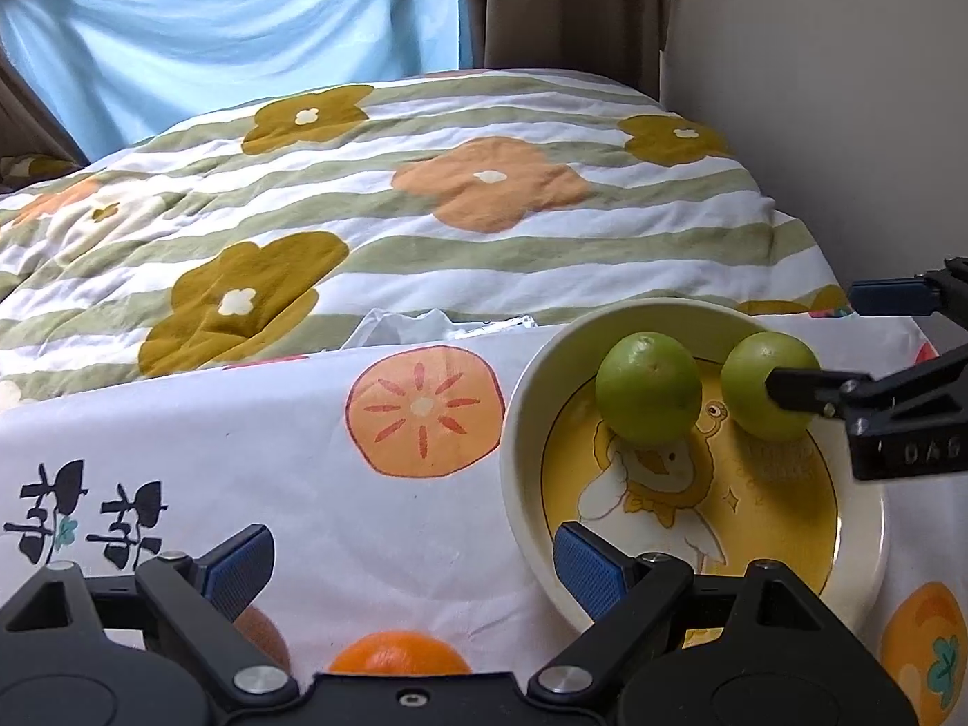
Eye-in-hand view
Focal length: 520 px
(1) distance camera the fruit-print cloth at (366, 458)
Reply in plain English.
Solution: It's 0.258 m away.
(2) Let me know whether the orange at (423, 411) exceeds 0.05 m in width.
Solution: yes
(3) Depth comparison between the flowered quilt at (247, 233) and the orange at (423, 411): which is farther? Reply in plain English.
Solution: It would be the flowered quilt.
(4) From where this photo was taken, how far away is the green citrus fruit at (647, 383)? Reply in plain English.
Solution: The green citrus fruit at (647, 383) sits about 0.210 m away.
